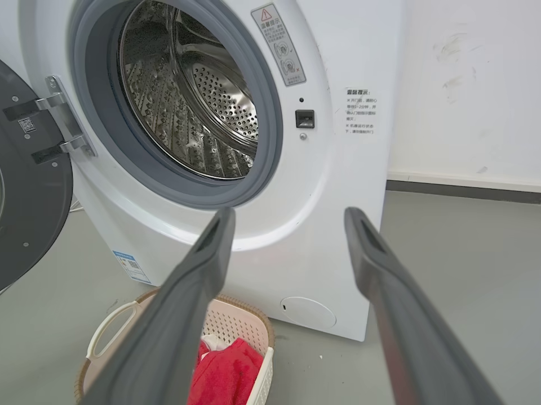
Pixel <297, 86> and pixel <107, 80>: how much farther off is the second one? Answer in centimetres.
roughly 15.9 cm

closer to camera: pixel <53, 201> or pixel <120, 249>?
pixel <53, 201>

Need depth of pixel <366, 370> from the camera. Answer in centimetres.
roughly 53.2 cm

